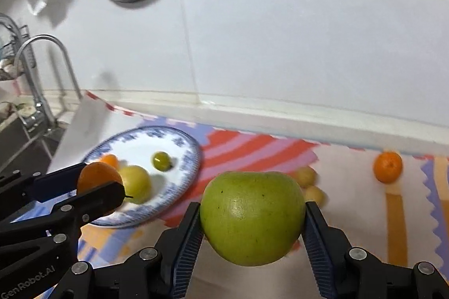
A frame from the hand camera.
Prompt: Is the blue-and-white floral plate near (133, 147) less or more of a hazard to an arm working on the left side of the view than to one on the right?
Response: More

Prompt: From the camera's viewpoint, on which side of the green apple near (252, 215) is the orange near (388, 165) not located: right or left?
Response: Left

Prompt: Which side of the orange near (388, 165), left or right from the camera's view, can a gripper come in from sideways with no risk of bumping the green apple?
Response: Right

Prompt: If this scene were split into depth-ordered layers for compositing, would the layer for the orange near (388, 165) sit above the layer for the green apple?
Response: No

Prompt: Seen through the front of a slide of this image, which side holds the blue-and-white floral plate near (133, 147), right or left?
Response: Left

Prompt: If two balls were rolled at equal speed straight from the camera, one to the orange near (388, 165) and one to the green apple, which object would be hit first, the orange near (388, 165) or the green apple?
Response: The green apple

